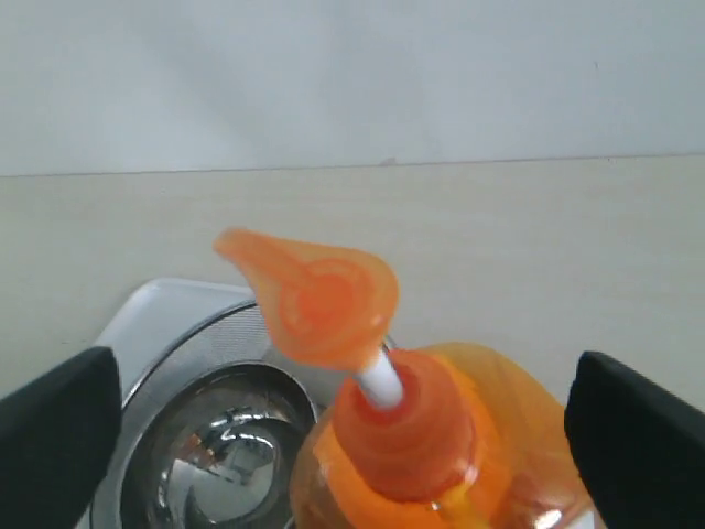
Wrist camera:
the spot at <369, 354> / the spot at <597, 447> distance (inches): 1.8
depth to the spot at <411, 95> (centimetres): 54.5
